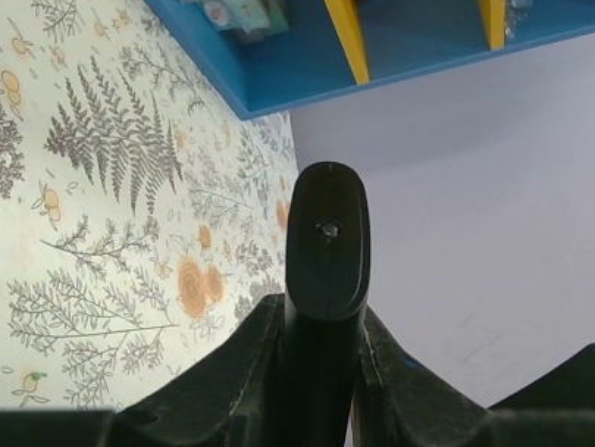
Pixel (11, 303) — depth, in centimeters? I'd estimate 25.8 cm.
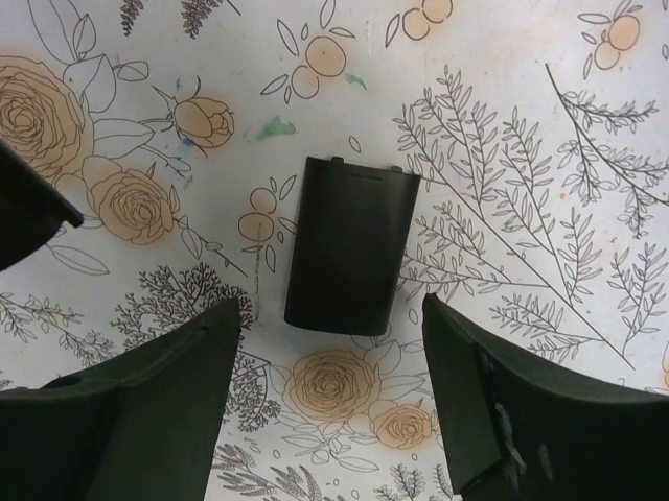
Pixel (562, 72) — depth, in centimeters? I'd estimate 13.2 cm.
